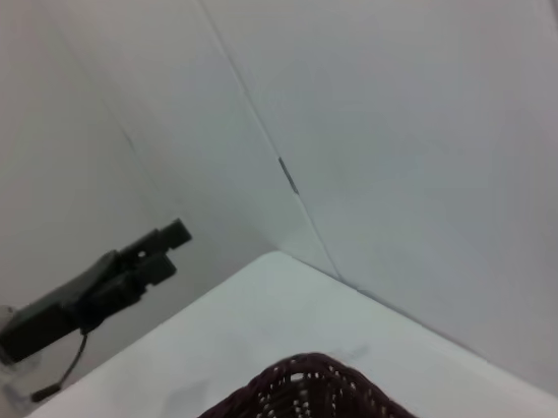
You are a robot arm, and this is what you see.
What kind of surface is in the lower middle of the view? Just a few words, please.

A plain white tabletop

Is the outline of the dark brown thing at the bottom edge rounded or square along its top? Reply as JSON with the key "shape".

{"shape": "rounded"}

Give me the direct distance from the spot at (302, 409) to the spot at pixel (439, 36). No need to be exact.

30cm.

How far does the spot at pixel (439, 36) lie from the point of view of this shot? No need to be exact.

36cm.

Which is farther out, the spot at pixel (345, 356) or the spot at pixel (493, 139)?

The spot at pixel (345, 356).

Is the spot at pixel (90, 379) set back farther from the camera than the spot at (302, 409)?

Yes.

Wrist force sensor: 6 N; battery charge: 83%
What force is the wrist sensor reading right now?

The wrist force sensor is reading 6 N.

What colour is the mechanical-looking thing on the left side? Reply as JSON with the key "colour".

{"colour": "black"}

